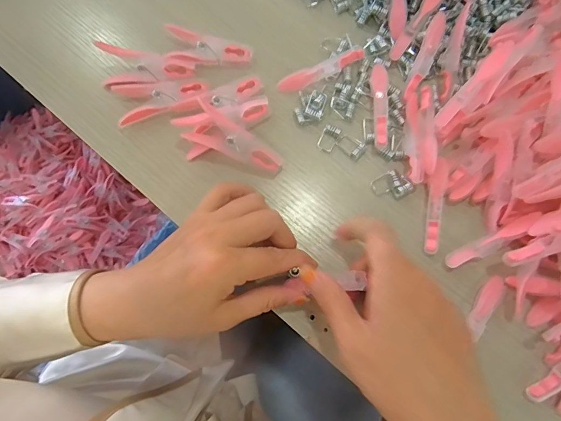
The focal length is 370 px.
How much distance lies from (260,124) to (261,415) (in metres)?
0.28

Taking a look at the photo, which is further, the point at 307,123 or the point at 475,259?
the point at 307,123

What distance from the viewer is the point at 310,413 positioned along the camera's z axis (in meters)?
0.42

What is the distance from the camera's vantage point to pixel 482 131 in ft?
0.95

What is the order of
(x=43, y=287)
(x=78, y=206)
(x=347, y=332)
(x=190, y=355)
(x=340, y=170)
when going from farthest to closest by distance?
(x=78, y=206), (x=190, y=355), (x=340, y=170), (x=43, y=287), (x=347, y=332)

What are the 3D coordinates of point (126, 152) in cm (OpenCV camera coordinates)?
(-12.8, -4.8, 30.9)

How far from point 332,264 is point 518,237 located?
0.14 metres

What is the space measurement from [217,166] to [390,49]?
0.599ft

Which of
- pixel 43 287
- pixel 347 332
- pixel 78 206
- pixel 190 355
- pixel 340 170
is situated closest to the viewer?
pixel 347 332

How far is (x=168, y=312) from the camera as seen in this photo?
0.781ft

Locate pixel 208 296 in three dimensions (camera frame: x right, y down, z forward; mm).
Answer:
(-45, 53, 230)

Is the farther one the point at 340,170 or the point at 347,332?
the point at 340,170

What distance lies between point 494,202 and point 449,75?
0.11m

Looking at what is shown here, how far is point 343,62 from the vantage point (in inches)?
12.51

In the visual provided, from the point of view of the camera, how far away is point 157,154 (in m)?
0.31

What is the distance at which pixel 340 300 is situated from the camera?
9.00 inches

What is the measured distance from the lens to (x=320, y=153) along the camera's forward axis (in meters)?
0.31

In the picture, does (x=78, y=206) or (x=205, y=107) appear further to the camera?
(x=78, y=206)

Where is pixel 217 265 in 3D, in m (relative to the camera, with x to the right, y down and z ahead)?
(-0.038, 0.033, 0.225)

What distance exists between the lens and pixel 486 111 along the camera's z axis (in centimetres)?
29.8

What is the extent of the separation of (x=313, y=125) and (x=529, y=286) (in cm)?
21.0

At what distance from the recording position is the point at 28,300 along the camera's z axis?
0.838 feet

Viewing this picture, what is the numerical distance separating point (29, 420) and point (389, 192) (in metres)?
0.28
